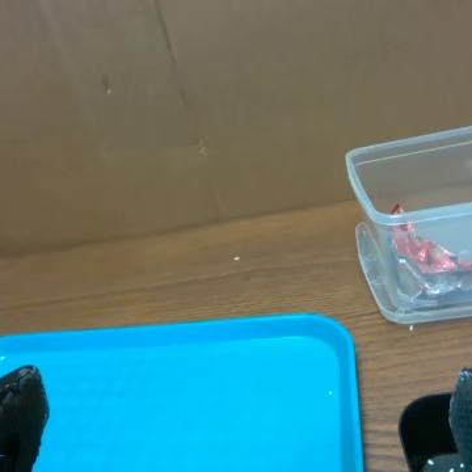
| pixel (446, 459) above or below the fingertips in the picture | Below. |
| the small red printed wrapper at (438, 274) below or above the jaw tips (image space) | Above. |
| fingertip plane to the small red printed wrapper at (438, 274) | 24cm. |
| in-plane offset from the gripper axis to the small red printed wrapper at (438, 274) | Right by 16cm, then down by 11cm. |
